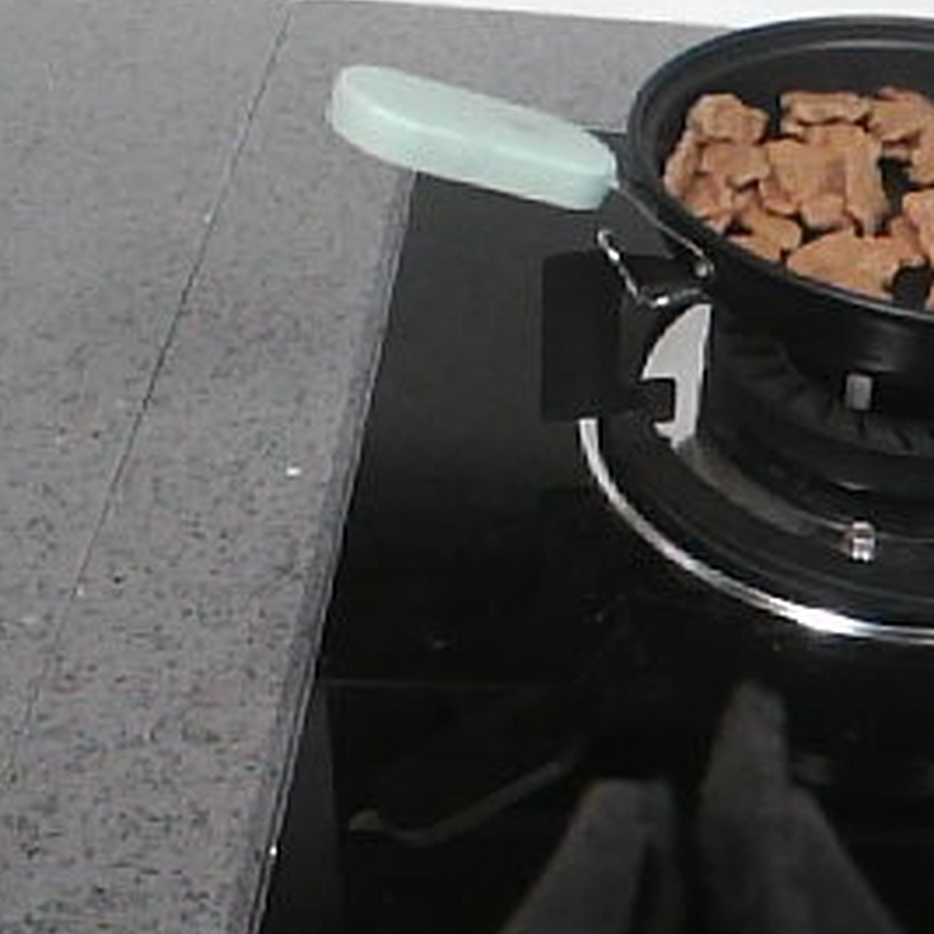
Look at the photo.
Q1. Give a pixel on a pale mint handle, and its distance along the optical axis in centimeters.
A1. 473,127, 36 centimetres

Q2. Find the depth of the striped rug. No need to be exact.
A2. No striped rug in view, so I can't say.

